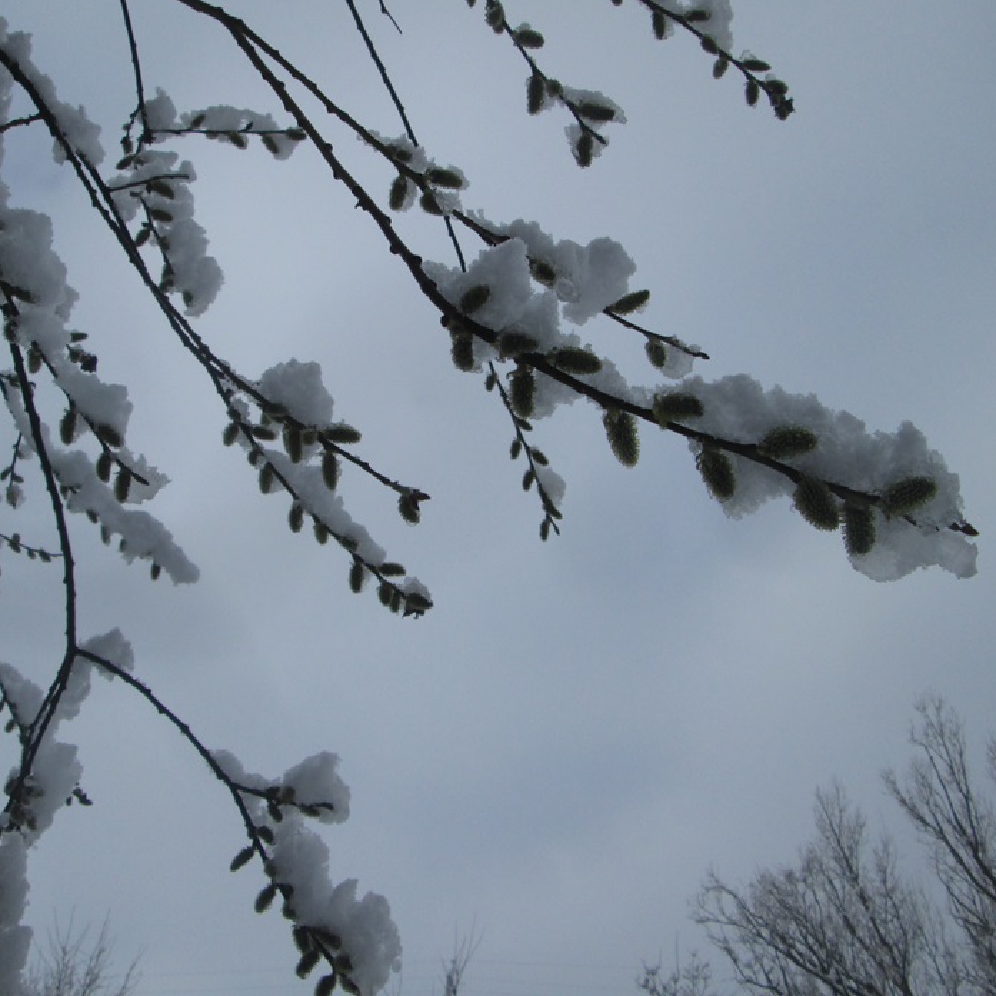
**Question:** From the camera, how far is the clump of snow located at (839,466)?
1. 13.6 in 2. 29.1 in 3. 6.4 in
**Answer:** 1. 13.6 in

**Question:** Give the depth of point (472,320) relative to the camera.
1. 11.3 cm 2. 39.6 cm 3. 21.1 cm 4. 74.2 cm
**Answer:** 2. 39.6 cm

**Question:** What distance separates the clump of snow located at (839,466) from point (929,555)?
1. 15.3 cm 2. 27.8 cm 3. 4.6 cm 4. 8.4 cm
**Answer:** 3. 4.6 cm

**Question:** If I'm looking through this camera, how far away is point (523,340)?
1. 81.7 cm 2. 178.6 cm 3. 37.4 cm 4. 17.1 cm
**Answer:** 3. 37.4 cm

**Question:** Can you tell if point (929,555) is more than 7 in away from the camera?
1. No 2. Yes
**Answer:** 2. Yes

